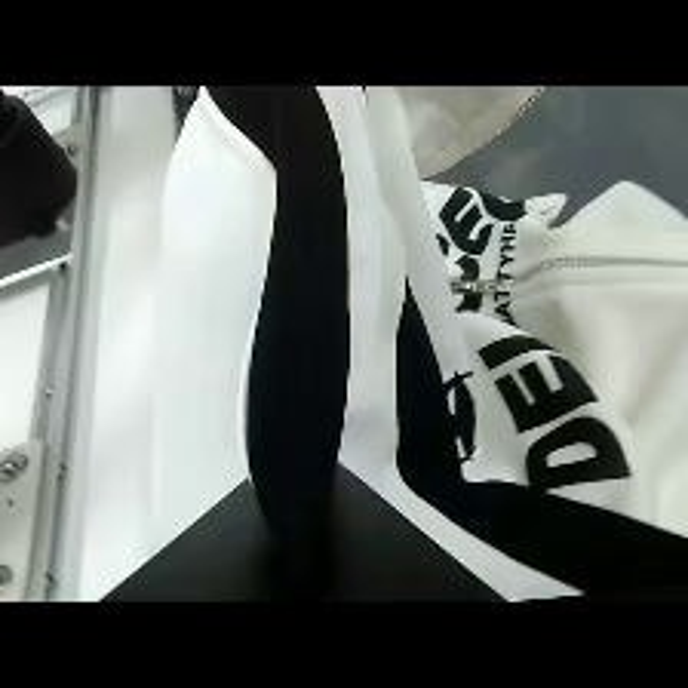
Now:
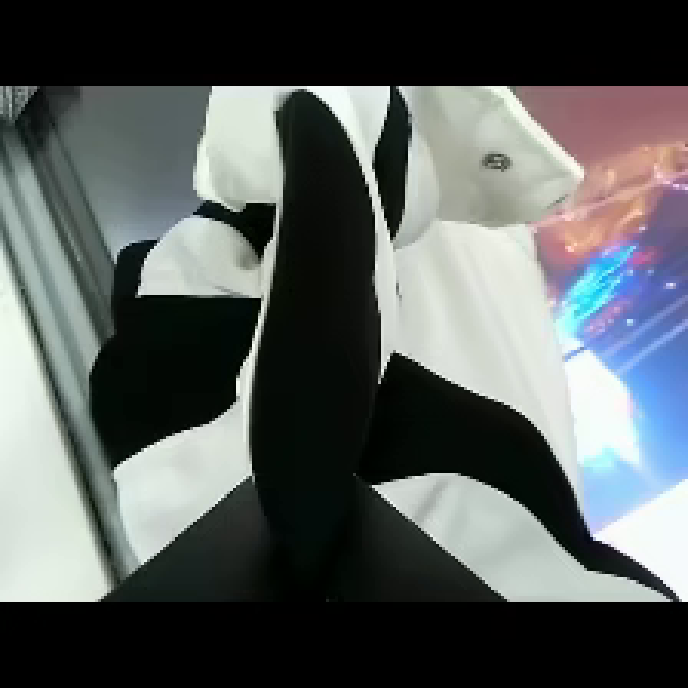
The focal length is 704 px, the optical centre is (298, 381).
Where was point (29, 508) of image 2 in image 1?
[124, 464]
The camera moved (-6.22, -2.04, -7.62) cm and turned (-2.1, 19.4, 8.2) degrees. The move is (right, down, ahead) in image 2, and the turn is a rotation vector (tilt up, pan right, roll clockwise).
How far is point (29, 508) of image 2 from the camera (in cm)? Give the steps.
Same point in image 1: (124, 464)
Lens distortion: small
Without the rotation = (124, 464) rotated by (2.1, -19.4, -8.2) degrees = (-147, 495)
Shift in x = -147 - 29 = -176 px
Pixels from centre = -147 - 298 = -445 px
Depth = (focal length * move right - pixels from centre * move ahead) / shift = (704 * (-6.22) - (-445) * (-7.62)) / (-176) = (-4378.88 - 3390.9) / (-176) = -7769.78 / (-176) = 44.1 cm
